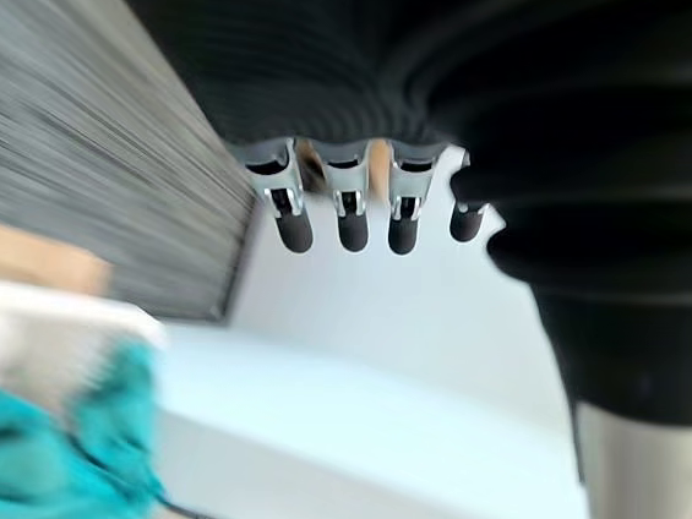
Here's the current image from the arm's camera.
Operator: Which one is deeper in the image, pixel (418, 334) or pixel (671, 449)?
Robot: pixel (418, 334)
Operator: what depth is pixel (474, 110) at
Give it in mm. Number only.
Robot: 61
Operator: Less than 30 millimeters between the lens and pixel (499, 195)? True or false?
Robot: false
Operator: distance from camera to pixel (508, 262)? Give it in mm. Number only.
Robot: 70
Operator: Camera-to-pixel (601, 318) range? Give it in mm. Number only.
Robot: 64
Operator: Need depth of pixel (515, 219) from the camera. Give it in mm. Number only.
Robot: 68
